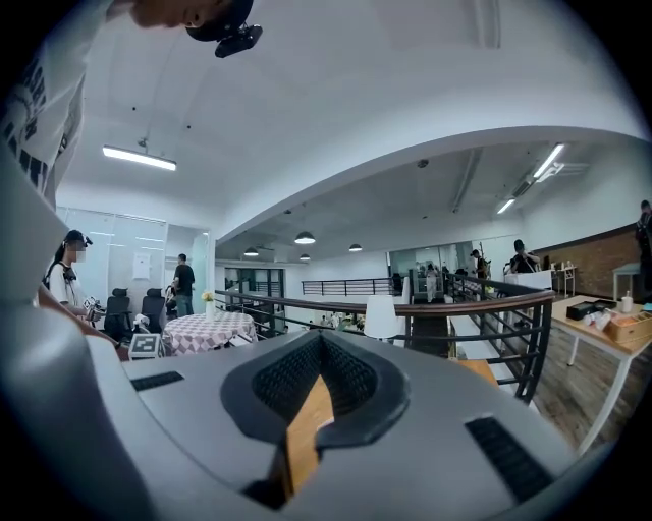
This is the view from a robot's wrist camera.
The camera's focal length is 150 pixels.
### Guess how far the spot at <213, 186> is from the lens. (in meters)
3.058 m

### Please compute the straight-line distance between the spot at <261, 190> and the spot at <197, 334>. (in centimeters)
200.5 cm

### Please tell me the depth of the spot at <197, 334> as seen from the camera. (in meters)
1.059 m

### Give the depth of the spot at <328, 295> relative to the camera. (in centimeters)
722.2 cm

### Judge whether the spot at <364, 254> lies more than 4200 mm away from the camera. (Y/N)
Y

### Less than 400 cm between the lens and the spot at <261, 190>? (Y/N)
Y

